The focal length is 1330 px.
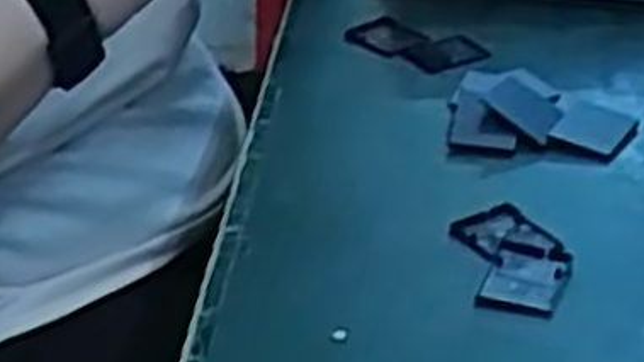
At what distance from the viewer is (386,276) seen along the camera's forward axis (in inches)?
16.98

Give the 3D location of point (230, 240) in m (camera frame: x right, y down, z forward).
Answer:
(-0.031, 0.020, 0.450)

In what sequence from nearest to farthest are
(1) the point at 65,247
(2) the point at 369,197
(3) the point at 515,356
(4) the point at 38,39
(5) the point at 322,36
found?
(3) the point at 515,356 < (2) the point at 369,197 < (4) the point at 38,39 < (5) the point at 322,36 < (1) the point at 65,247

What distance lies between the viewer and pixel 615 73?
545mm

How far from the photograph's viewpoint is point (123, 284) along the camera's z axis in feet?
2.231

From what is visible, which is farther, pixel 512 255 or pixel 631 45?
pixel 631 45

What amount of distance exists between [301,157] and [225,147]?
0.251m

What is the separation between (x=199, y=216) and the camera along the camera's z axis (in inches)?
28.28

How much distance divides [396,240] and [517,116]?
0.086m

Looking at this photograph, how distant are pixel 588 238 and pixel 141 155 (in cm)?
31.2

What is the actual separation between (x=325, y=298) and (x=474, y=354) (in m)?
0.053

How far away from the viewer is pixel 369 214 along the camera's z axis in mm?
466

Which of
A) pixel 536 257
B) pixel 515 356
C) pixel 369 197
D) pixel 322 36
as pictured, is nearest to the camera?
pixel 515 356

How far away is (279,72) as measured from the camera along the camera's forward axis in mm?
563

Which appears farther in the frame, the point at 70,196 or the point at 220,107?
the point at 220,107

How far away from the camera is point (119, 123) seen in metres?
0.684

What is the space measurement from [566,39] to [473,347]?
0.216 meters

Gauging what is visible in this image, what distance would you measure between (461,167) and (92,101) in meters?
0.244

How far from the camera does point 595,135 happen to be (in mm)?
496

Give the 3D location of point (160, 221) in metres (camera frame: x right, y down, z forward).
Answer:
(-0.085, 0.022, 0.701)

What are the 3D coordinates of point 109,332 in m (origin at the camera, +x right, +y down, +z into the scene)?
(-0.106, 0.076, 0.664)

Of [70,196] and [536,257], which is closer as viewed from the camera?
[536,257]

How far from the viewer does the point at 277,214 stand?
0.464 metres
